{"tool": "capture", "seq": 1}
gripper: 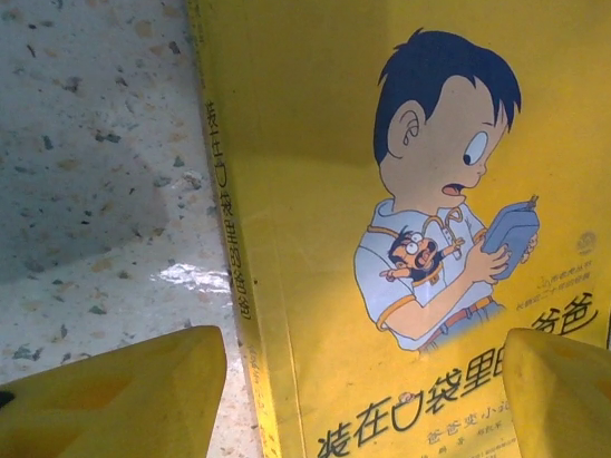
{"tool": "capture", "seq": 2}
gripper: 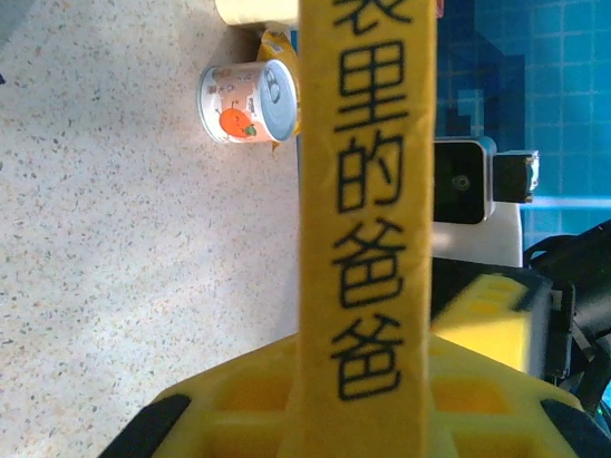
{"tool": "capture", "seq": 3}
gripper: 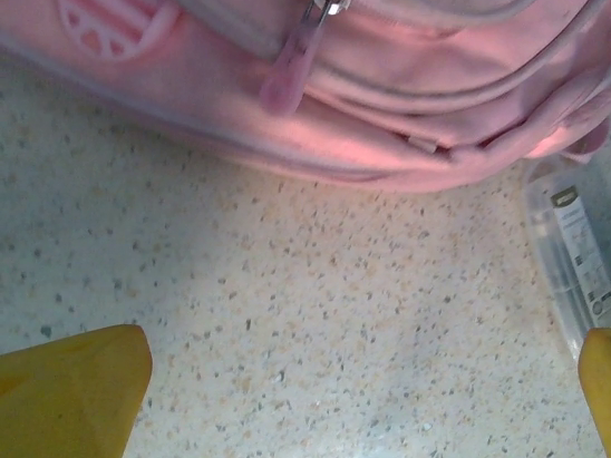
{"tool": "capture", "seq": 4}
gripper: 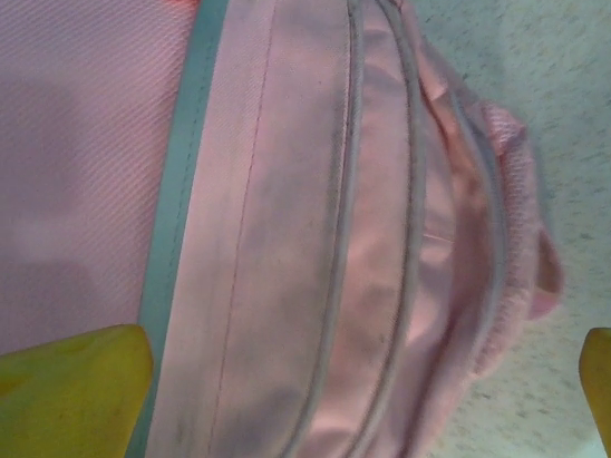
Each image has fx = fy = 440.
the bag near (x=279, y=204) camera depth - 143 mm
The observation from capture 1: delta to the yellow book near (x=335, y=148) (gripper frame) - 8 mm to the left, 31 mm up, 39 mm forward
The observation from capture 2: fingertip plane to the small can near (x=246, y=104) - 296 mm
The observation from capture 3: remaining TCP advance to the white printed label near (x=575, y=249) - 142 mm
